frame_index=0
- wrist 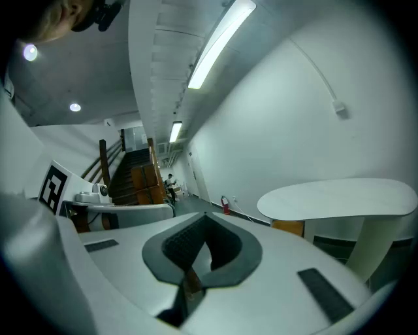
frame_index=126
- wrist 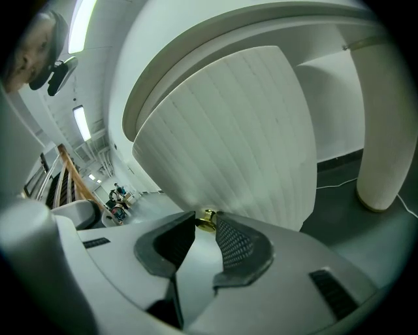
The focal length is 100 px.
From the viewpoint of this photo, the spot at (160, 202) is 2.0 metres away.
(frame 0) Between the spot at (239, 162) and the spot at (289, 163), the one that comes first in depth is the spot at (289, 163).
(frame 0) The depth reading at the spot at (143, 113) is 1.4 metres.
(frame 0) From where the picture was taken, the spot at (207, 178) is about 2.9 metres away.
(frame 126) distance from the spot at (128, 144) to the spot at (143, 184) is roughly 1.7 metres
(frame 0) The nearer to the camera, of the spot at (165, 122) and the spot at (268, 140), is the spot at (268, 140).
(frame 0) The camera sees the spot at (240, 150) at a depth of 1.5 metres.
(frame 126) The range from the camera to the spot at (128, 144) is 1.7 metres.
